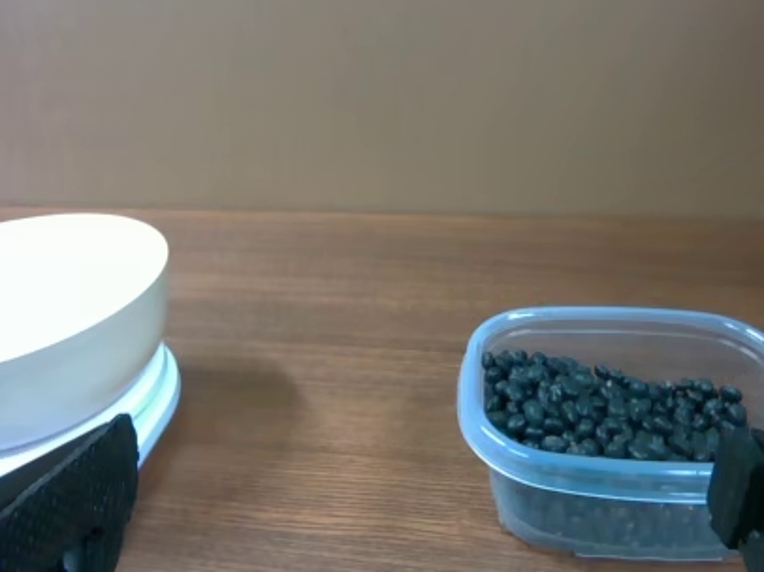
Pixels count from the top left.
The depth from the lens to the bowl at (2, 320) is 37.7 cm.
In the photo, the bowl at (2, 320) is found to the left of the gripper.
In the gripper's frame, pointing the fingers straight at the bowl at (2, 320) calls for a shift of 27.1 cm to the left and 13.6 cm down.
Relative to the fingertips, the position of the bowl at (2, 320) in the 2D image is higher.
